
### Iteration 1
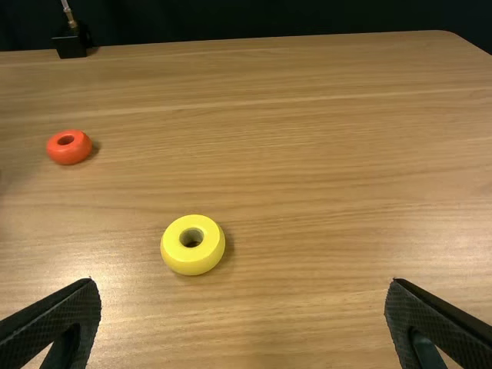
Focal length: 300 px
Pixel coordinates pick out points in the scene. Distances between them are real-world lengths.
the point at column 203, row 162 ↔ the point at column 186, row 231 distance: 10.5 cm

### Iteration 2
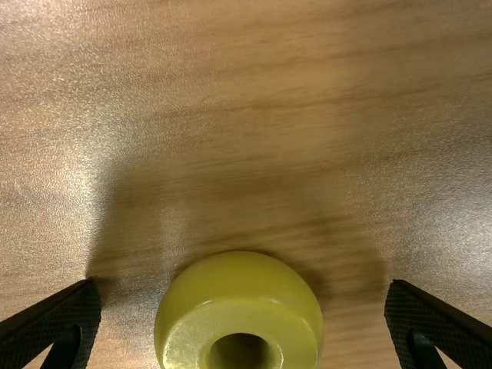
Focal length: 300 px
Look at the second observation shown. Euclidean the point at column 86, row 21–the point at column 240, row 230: 6.9 cm
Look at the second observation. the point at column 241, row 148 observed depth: 8.4 cm
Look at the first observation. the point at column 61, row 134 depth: 32.3 cm
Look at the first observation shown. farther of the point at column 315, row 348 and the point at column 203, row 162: the point at column 203, row 162
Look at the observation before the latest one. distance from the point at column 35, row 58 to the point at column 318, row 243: 57.5 cm
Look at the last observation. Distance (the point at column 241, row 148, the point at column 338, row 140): 2.7 cm
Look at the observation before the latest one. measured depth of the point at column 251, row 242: 24.5 cm
